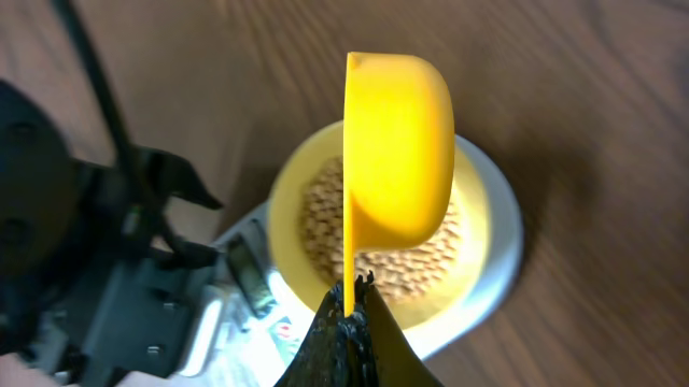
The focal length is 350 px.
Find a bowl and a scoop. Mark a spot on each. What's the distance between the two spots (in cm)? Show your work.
Bowl: at (415, 312), depth: about 18.7 cm
Scoop: at (398, 105), depth: about 9.1 cm
Offset across the image: about 9.1 cm
Depth offset = 18.7 - 9.1 = 9.6 cm
Distance = sqrt(offset across the image^2 + depth offset^2) = sqrt(9.1^2 + 9.6^2) = 13.2 cm
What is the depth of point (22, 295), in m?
0.150
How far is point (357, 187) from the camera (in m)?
0.089
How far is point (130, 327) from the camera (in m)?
0.153
